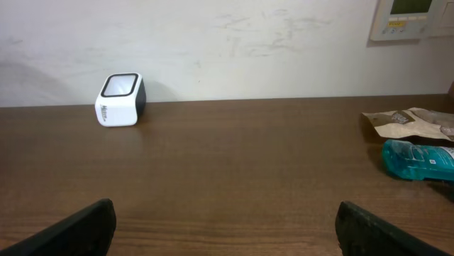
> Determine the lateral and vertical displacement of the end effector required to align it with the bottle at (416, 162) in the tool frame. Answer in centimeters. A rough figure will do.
Right by 27 centimeters, down by 11 centimeters.
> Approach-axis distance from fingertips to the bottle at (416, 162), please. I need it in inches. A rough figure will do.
8 inches.
